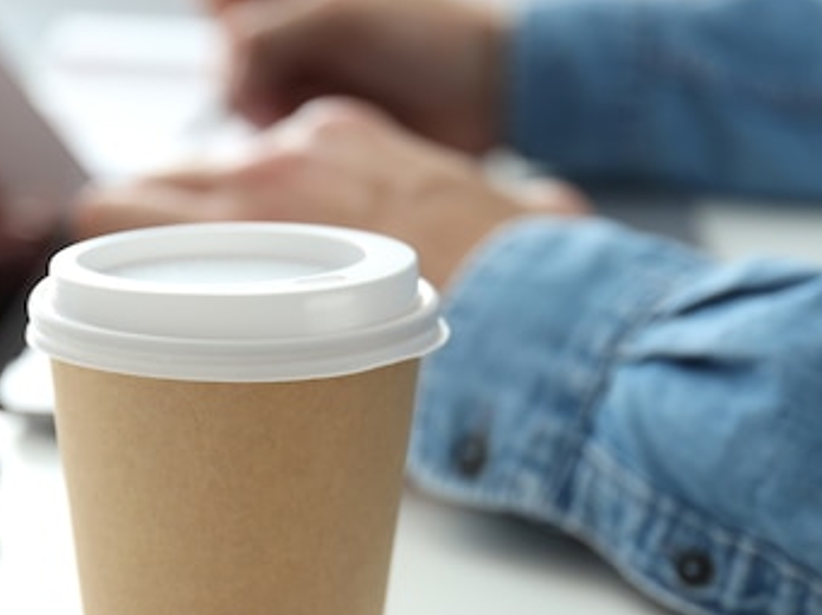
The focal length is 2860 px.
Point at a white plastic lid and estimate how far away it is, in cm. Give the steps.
Location: (234, 301)
Edges: (32, 306), (436, 301)
Span in pixels = sqrt((436 - 32)^2 + (306 - 301)^2) = 404 px
Actual span ≈ 7.9 cm
Distance = focal length * actual span / span in pixels = 2860 * 7.9 / 404 = 55.9 cm
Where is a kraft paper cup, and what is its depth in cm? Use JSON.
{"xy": [234, 484], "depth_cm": 56.9}
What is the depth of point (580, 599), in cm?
67.4
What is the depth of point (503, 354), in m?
0.72
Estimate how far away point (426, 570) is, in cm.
68.5
